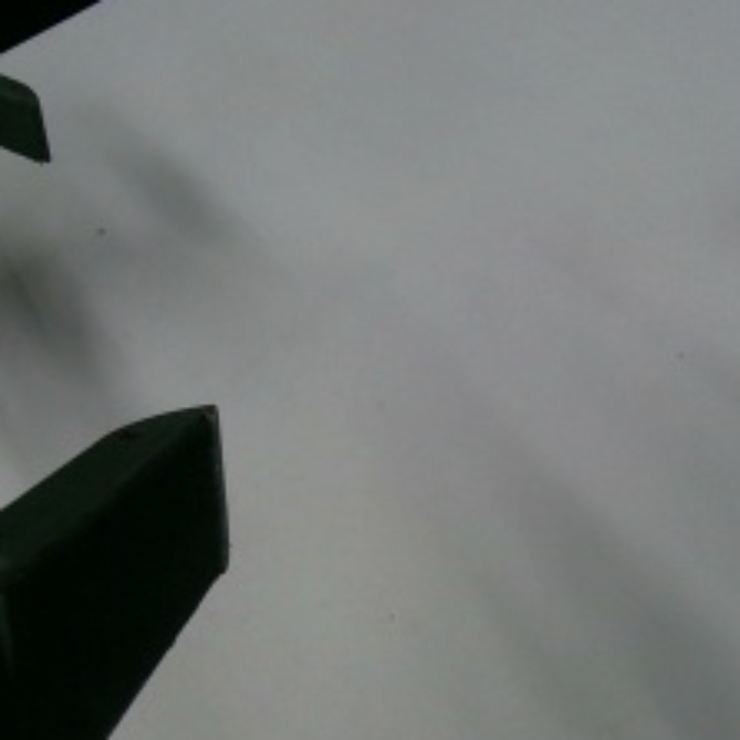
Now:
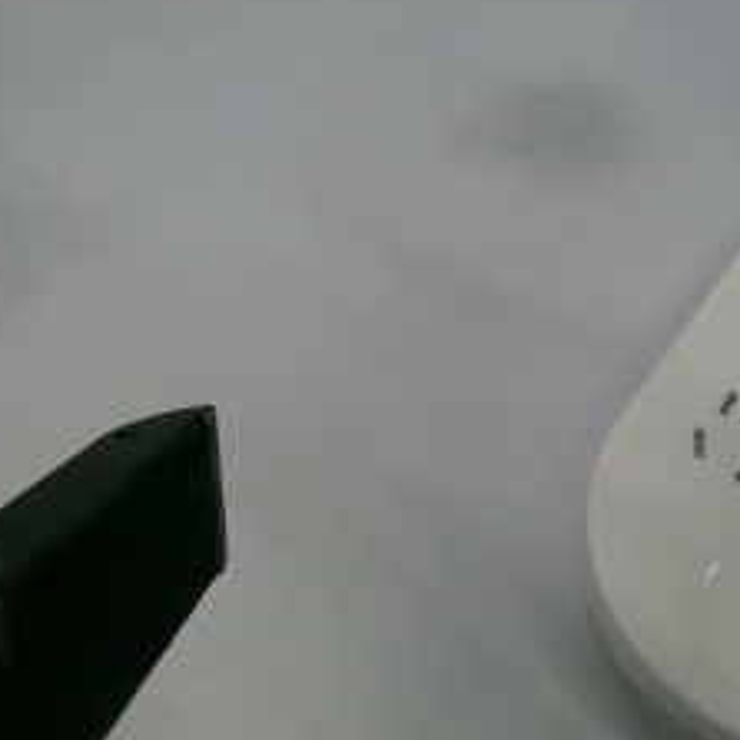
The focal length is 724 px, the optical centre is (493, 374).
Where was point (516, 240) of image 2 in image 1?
out of view
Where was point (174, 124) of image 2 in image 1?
[431, 177]
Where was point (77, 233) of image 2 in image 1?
[340, 285]
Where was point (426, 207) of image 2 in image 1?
[688, 295]
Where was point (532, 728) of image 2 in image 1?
out of view
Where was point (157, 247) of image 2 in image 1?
[415, 308]
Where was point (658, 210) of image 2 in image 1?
out of view
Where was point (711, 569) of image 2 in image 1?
out of view
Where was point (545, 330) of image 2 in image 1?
out of view
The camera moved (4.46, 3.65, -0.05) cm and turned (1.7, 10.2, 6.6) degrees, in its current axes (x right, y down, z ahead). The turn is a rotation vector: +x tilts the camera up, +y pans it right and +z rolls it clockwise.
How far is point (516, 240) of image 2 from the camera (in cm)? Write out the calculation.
Match in image 1: out of view, so can't triangulate
Depth by eye ≈ 25.6 cm
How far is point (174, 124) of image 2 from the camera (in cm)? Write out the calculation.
Match in image 1: (431, 177)
Lens distortion: small
With the camera's turn undone = (431, 177) rotated by (-1.7, -10.2, -6.6) degrees = (277, 210)
Parallax in x = 277 − 174 = 103 px
Pixels from centre = 277 − 493 = -216 px
Depth = (focal length × move right − pixels from centre × move ahead) / parallax = (724 × 4.46 − (-216) × (-0.05)) / 103 = (3229.04 − 10.8) / 103 = 3218.24 / 103 = 31.2 cm
